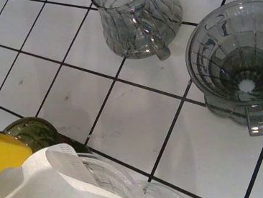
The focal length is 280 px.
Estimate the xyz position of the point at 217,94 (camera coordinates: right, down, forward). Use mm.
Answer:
(75, -4, 252)

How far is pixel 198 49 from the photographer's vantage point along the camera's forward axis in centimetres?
28.1

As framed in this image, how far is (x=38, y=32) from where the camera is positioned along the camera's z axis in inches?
18.88

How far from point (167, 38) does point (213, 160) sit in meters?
0.153

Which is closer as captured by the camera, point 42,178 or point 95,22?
point 42,178

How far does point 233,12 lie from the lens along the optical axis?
276 mm

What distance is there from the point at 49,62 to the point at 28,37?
78 mm

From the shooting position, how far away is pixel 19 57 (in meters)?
0.475

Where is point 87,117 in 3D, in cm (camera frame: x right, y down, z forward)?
(-6.1, 2.6, 38.5)

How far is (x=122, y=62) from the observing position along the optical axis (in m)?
0.397

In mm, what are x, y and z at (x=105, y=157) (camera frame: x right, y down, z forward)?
(-33, 74, 354)

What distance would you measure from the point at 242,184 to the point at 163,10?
0.688ft

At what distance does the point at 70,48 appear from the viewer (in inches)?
17.35

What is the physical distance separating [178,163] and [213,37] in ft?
0.458

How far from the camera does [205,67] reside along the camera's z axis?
0.286m

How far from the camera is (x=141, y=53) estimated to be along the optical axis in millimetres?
363

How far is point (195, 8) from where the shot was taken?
0.386 m

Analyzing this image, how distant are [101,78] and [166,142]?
0.434 feet

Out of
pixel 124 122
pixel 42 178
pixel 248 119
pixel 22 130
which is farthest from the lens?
pixel 124 122

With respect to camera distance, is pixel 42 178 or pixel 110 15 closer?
pixel 42 178

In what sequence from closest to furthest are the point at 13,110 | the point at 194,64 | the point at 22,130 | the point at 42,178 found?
the point at 42,178, the point at 194,64, the point at 22,130, the point at 13,110

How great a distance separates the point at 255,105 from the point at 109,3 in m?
0.190

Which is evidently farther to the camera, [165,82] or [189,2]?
[189,2]
